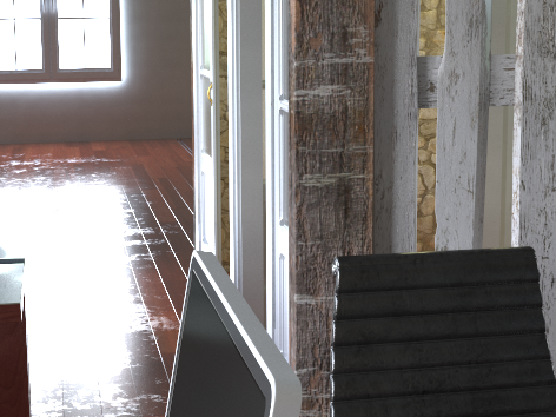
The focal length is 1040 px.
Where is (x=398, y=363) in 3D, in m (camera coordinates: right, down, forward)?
(0.24, 0.30, 2.07)

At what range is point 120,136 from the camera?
1194 cm

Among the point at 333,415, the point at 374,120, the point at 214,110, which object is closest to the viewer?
the point at 333,415

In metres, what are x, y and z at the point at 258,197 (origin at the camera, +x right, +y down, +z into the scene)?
(-0.09, -0.05, 4.64)

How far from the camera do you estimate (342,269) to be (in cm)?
205

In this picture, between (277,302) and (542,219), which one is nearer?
(542,219)

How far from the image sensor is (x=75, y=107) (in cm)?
1177

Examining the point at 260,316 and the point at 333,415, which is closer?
the point at 333,415

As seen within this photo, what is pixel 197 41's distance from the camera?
5.61m

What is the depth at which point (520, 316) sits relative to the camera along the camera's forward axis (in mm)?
2132

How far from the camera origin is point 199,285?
1211 millimetres

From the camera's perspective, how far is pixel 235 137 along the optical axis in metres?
4.59

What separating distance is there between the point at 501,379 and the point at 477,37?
77 centimetres

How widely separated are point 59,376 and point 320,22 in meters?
2.56

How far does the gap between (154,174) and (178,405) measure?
27.2 ft

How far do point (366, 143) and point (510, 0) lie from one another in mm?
2826

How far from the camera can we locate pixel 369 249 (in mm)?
2363

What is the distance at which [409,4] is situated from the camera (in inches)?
91.3

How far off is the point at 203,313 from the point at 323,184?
1.17m

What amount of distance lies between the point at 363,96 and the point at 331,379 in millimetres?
634

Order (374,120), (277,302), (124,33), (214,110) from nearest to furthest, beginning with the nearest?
(374,120)
(277,302)
(214,110)
(124,33)

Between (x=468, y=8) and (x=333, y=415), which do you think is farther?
(x=468, y=8)

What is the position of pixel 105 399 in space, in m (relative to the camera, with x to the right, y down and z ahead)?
(-0.67, 0.75, 4.08)
